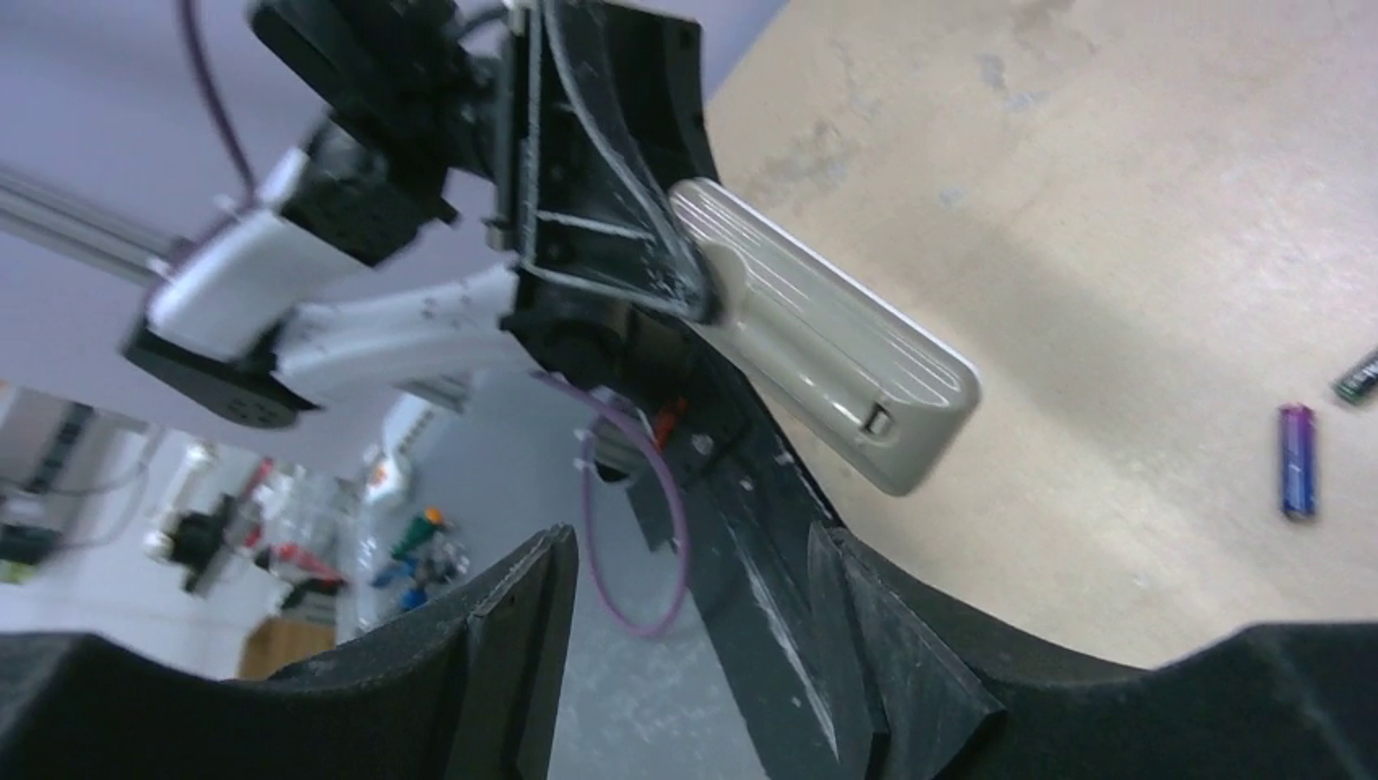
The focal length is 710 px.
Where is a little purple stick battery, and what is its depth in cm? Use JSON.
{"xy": [1294, 415], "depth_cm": 27.6}
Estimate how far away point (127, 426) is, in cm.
103.5
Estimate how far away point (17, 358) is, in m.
0.748
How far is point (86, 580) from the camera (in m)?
2.358
